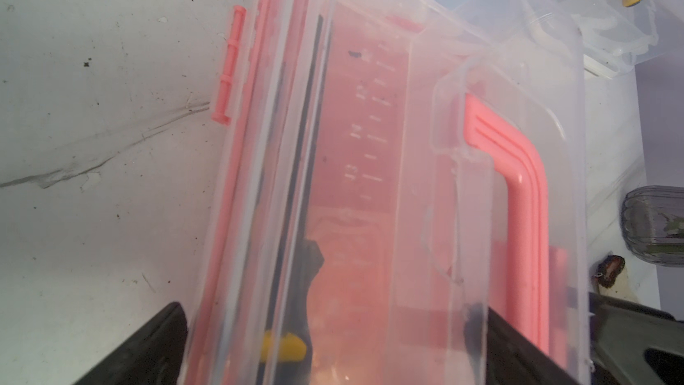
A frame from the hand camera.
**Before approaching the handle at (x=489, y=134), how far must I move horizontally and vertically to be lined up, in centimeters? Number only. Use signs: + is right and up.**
[+5.9, +5.1]

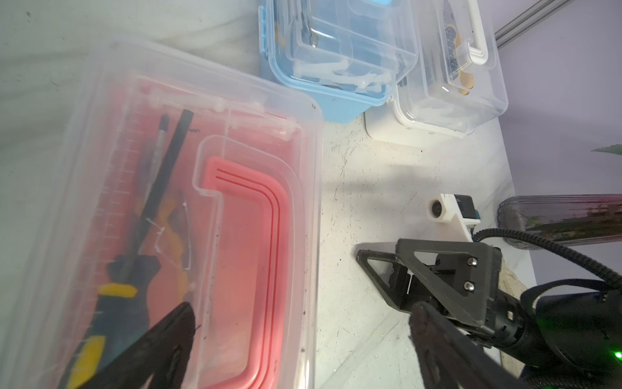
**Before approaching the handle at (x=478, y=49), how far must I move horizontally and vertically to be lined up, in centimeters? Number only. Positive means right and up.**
[+23.9, +11.7]

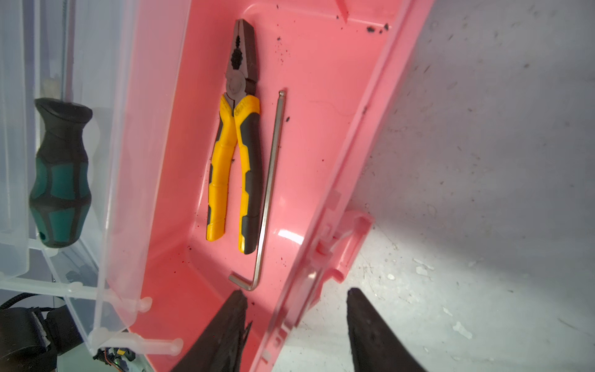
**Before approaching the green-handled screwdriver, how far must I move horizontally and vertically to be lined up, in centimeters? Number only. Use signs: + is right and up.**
[-17.6, +1.1]

